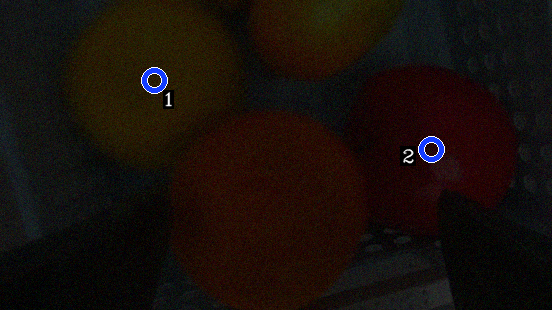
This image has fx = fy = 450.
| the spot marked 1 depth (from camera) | 0.178 m |
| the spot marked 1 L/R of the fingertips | left |
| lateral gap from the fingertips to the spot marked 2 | 0.050 m to the right |
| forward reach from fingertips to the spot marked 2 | 0.031 m |
